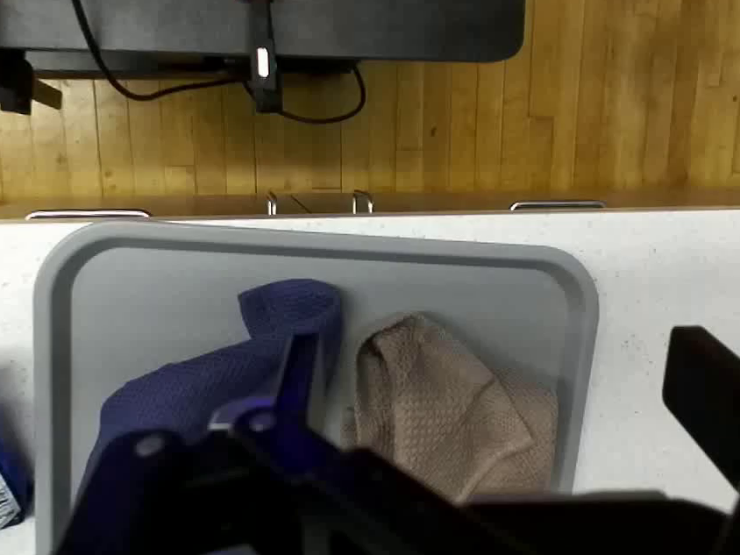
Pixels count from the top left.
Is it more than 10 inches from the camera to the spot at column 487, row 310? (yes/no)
Yes
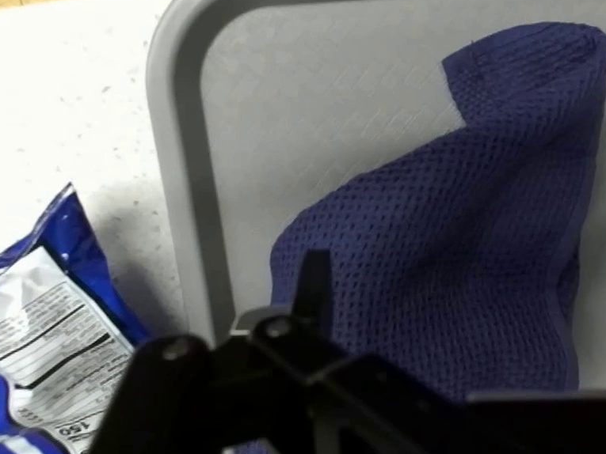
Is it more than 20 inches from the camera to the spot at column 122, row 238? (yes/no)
No
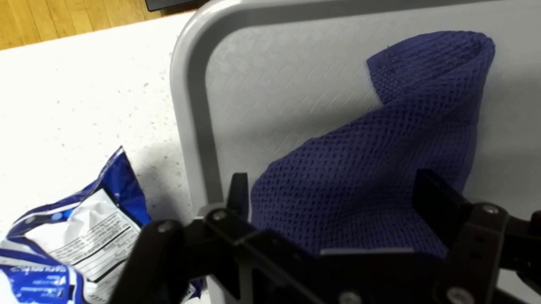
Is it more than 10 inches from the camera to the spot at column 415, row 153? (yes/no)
No
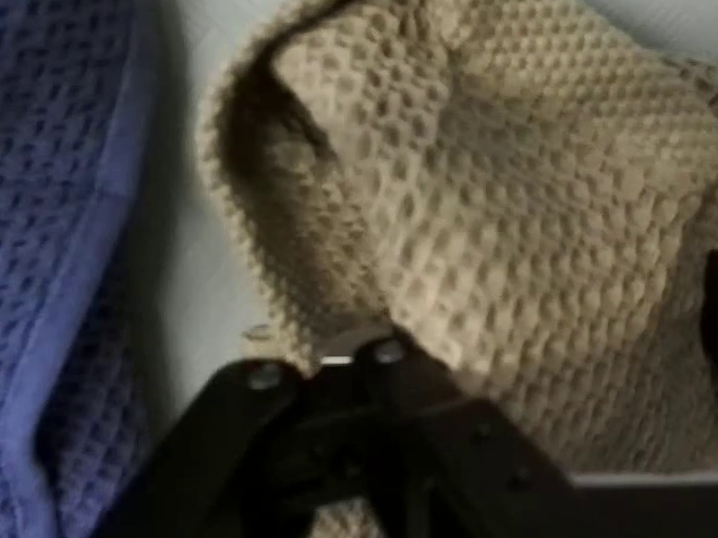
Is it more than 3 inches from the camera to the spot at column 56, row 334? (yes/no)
Yes
